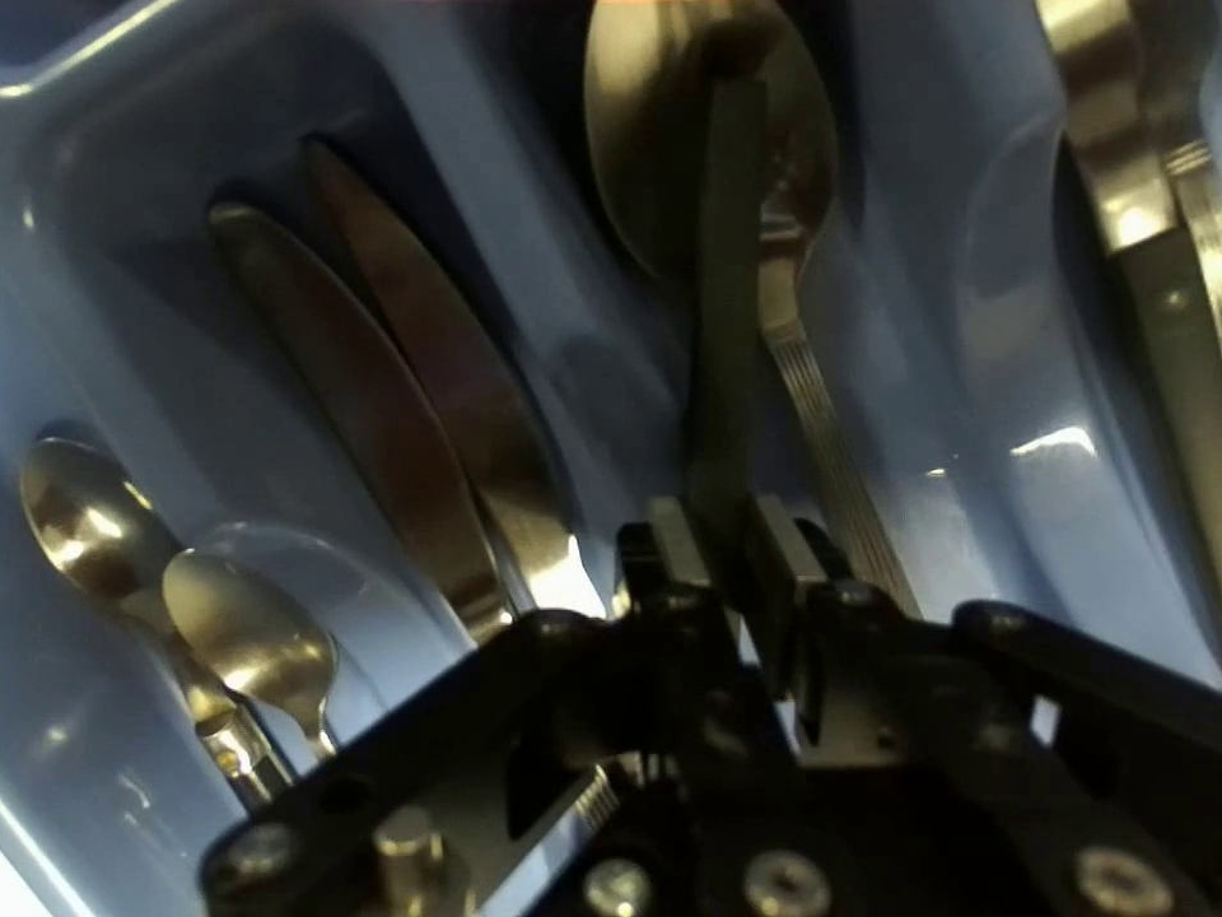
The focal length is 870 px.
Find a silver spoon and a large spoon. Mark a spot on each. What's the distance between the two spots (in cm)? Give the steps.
Silver spoon: pixel (247, 625), depth: about 18.6 cm
Large spoon: pixel (106, 539), depth: about 18.3 cm
Gap across the image: about 3.4 cm
Depth gap = 18.6 - 18.3 = 0.3 cm
Distance = sqrt(gap across the image^2 + depth gap^2) = sqrt(3.4^2 + 0.3^2) = 3.4 cm
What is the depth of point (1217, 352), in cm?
15.4
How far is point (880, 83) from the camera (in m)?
0.14
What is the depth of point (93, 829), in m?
0.18
